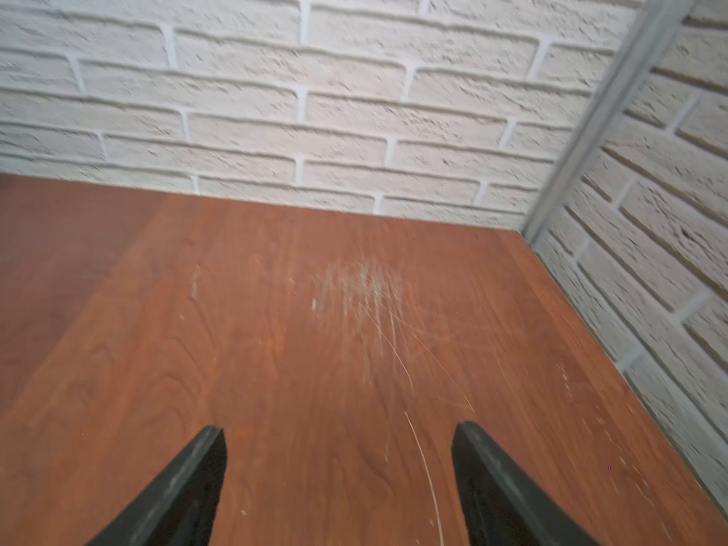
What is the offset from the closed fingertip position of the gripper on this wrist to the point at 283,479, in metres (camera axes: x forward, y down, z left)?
(0.134, 0.096, 0.055)

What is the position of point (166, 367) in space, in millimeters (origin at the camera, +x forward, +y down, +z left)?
(269, 81, 183)

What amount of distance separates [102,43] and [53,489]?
0.456 metres

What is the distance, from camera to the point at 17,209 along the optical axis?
372mm

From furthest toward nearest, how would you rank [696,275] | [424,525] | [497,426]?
[696,275], [497,426], [424,525]

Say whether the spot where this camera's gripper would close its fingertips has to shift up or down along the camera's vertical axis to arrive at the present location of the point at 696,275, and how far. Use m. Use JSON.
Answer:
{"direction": "up", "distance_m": 0.048}

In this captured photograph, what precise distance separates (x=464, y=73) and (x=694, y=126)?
0.244 metres

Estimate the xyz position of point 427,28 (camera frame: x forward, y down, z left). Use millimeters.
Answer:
(383, -283, -77)

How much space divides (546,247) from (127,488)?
0.591 meters

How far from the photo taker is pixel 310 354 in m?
0.310

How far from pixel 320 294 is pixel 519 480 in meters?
0.309

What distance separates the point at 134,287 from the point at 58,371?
3.97 inches

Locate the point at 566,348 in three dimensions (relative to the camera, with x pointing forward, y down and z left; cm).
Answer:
(39.0, 8.5, -24.1)

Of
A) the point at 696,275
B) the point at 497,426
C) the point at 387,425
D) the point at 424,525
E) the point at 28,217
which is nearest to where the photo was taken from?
the point at 424,525

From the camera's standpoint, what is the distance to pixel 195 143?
1.424 feet

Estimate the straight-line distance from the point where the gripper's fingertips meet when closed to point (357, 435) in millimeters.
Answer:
186

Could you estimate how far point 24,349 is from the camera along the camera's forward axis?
0.252 metres

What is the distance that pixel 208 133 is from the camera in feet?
1.401

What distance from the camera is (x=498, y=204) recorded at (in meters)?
0.538

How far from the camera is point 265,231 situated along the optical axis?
0.439 meters

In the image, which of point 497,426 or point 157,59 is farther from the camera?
point 157,59

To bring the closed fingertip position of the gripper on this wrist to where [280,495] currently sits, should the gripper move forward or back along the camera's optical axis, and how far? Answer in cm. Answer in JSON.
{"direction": "forward", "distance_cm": 12.7}

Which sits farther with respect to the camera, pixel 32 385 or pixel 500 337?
pixel 500 337

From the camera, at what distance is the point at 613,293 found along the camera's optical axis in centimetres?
40.9

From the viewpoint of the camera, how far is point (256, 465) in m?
0.232

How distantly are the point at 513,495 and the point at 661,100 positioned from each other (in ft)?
1.585

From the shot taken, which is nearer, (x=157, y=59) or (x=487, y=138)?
(x=157, y=59)
